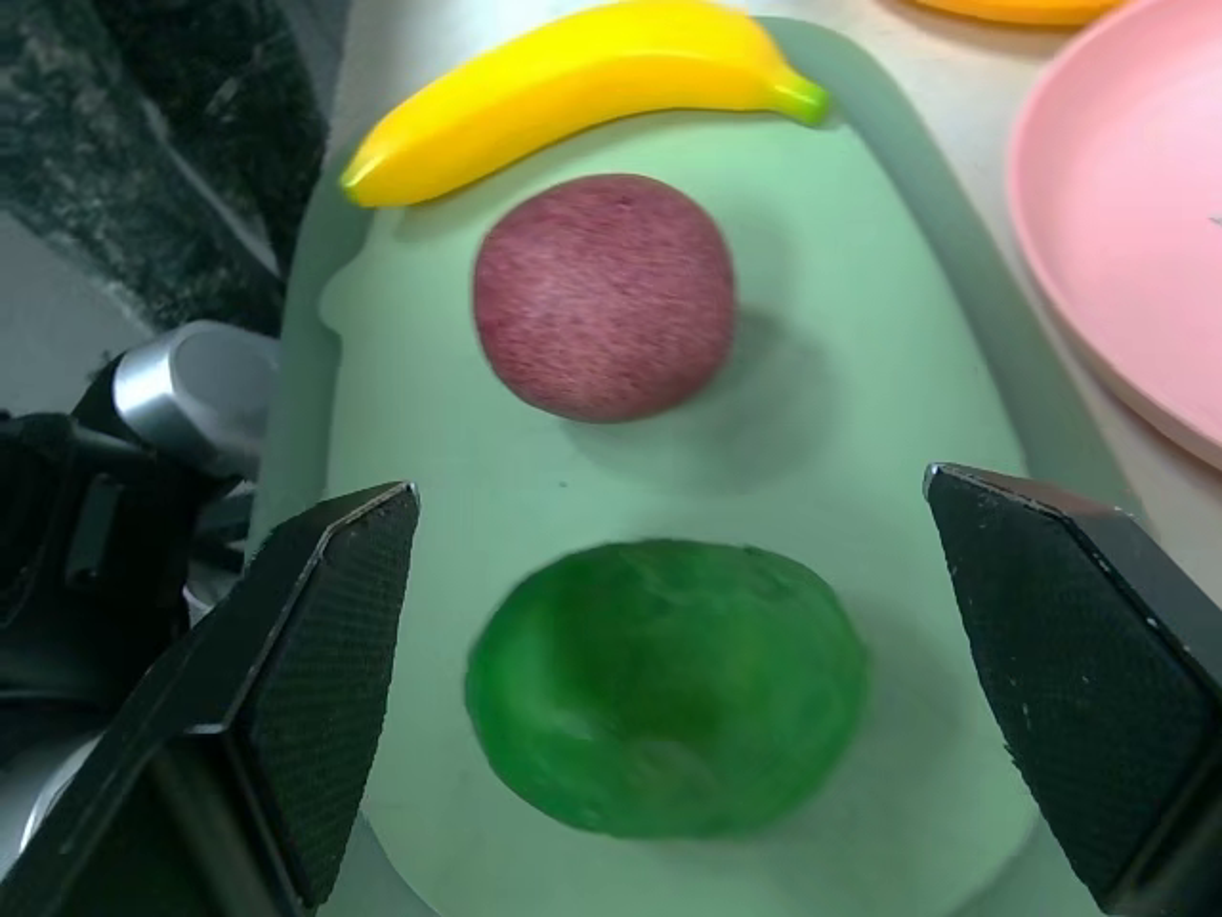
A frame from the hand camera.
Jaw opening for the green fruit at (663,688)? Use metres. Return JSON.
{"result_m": 0.066}
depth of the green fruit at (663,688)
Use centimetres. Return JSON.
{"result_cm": 11.7}
